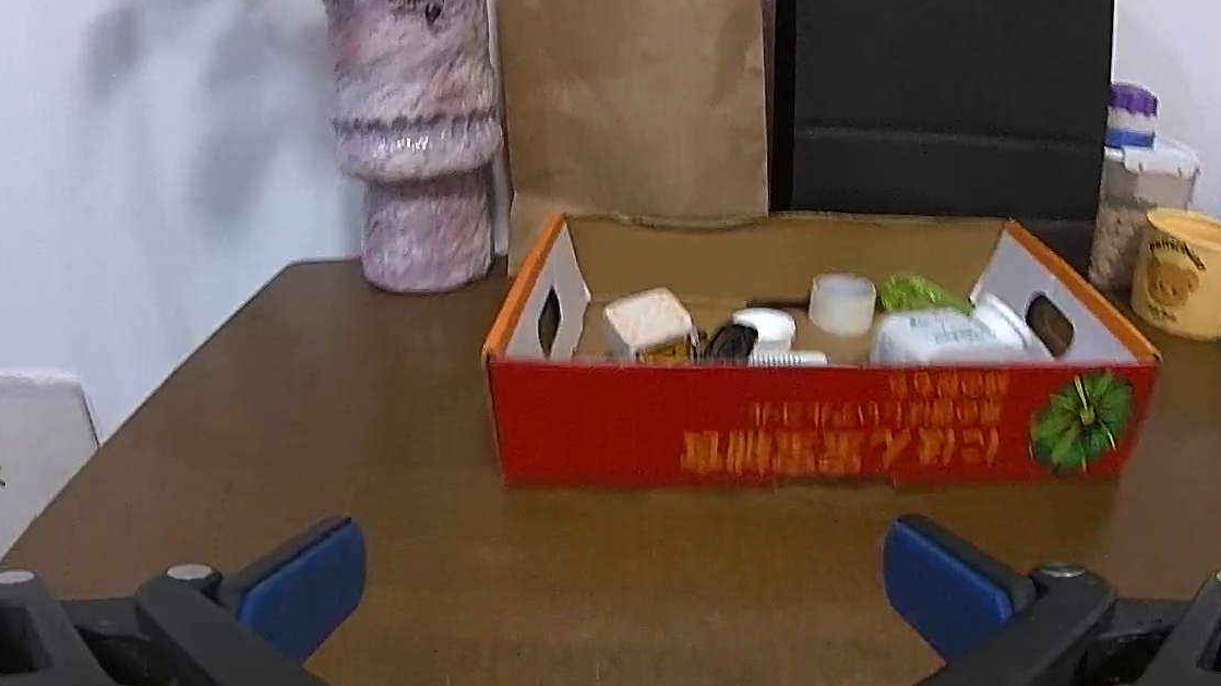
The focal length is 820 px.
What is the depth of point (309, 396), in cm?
48.6
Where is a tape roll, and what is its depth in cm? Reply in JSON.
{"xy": [841, 303], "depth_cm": 54.3}
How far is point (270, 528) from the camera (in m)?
0.36
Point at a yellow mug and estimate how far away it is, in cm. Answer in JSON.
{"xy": [1199, 276], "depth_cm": 50.7}
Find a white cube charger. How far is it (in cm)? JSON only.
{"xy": [650, 325], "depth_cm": 44.2}
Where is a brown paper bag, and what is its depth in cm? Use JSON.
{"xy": [632, 74], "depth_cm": 60.6}
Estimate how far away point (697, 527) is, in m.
0.36
